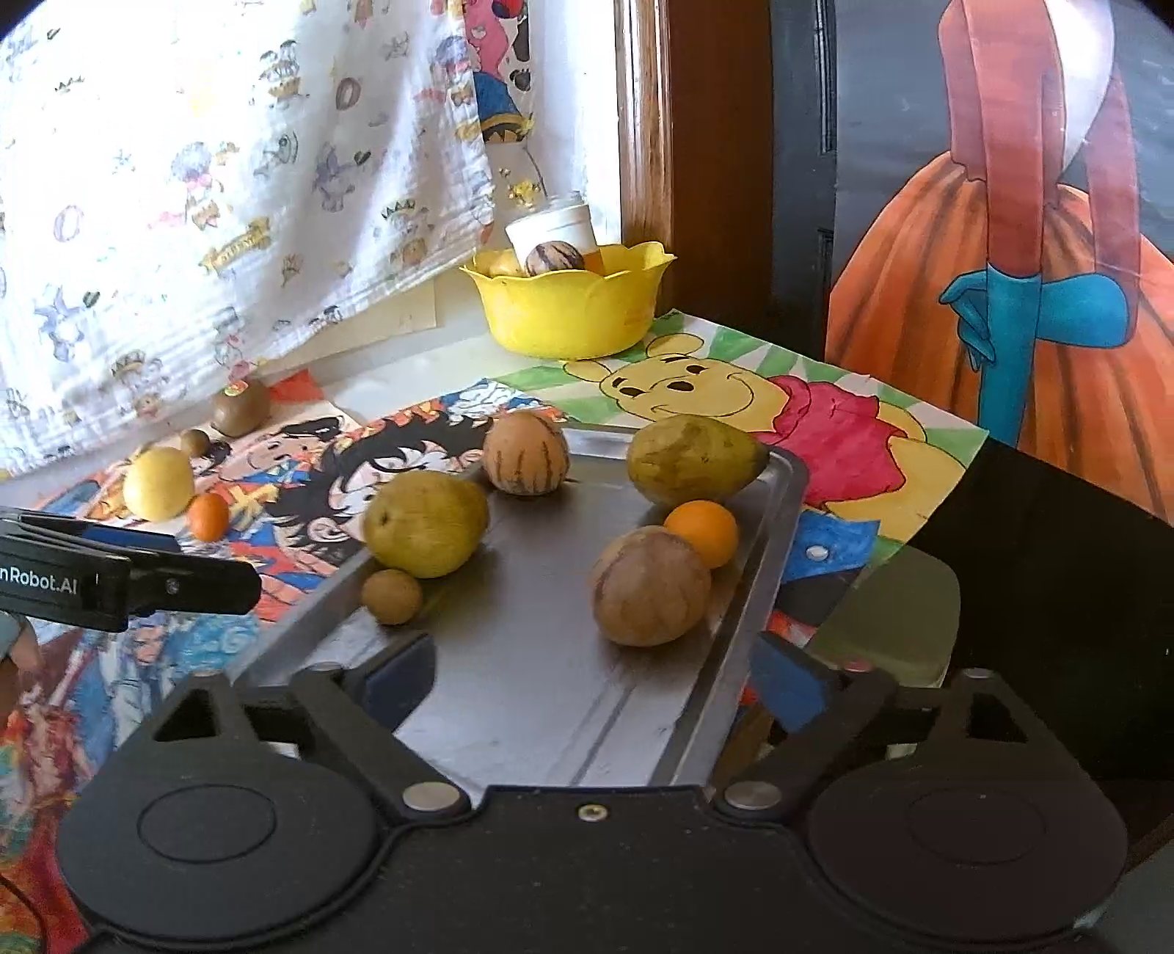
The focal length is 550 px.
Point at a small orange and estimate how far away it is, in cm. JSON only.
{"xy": [706, 525], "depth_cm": 23.7}
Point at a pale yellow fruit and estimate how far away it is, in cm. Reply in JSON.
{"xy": [156, 485], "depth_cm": 29.9}
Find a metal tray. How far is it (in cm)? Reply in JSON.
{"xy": [536, 700], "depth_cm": 20.4}
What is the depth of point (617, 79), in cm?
49.3
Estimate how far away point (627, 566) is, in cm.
20.9
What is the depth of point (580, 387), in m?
0.468
